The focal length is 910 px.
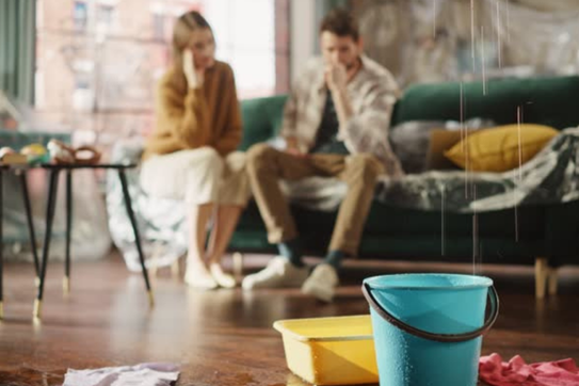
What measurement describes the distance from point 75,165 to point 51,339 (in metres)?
0.61

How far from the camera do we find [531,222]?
305 cm

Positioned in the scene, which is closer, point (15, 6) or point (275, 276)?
point (275, 276)

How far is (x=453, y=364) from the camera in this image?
1.48 metres

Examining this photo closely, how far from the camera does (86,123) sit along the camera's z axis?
5.17m

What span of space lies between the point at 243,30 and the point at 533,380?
4590mm

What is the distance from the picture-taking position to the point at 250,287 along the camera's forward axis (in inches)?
127

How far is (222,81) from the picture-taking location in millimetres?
3553

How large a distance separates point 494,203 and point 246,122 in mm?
1497

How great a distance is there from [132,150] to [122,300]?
102cm

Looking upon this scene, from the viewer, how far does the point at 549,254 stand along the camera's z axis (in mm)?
3002

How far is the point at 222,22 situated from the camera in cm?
585

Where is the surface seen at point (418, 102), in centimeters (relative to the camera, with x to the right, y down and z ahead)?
(54, -38, 377)

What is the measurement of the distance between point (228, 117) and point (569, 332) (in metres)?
1.74

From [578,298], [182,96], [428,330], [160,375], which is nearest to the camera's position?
[428,330]

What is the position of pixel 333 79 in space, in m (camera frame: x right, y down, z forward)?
(0.17, -0.43, 3.45)

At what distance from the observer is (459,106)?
363 cm

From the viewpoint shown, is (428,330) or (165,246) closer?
(428,330)

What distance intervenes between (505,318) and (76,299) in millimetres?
1400

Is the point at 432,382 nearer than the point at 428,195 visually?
Yes

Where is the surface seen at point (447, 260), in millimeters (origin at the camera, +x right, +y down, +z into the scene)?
(579, 248, 3312)

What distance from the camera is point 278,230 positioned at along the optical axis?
3.24 meters

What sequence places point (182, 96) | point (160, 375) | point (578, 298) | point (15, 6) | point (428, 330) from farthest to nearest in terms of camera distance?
point (15, 6), point (182, 96), point (578, 298), point (160, 375), point (428, 330)
